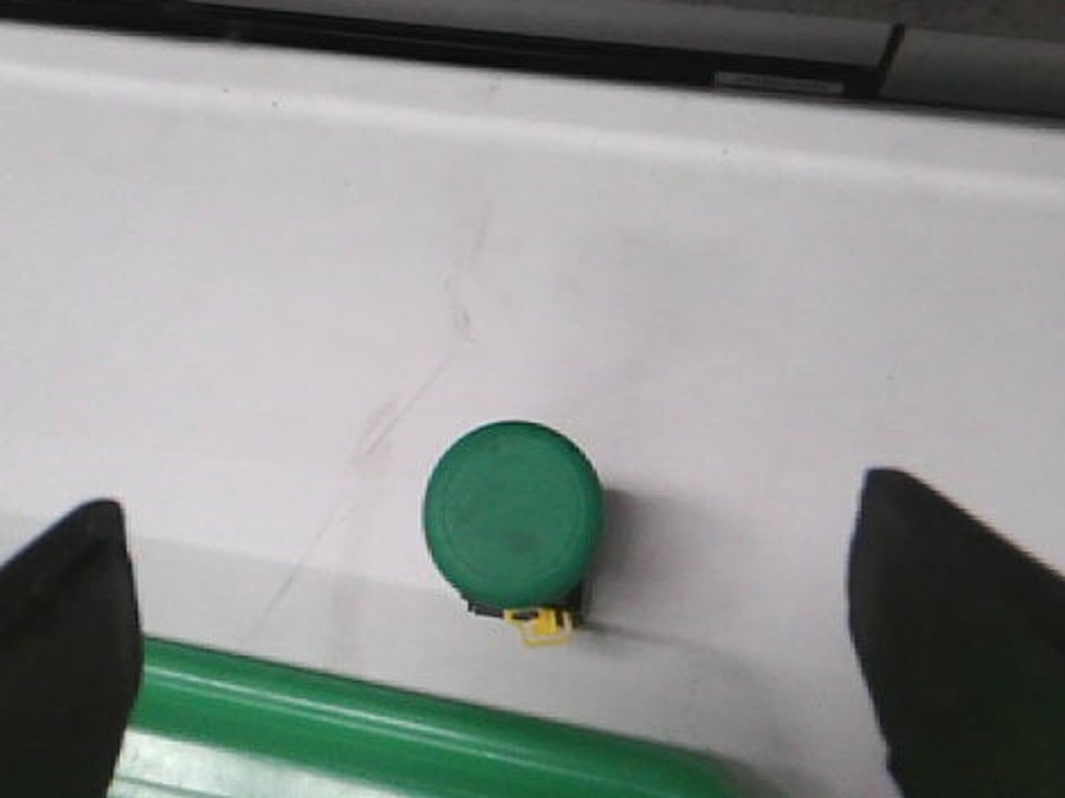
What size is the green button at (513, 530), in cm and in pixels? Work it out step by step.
Real size ~ 3.7 cm
Endpoints: (513, 423), (513, 606)
Apparent size = 606 - 423 = 183 px
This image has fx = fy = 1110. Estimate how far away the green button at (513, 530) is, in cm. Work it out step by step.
Depth = focal length * real size / apparent size = 1110 * 3.7 / 183 = 22.4 cm
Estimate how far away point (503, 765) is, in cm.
25.7
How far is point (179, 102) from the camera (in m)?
0.37
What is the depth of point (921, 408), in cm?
30.4
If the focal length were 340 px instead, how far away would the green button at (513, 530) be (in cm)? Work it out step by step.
Depth = focal length * real size / apparent size = 340 * 3.7 / 183 = 6.9 cm
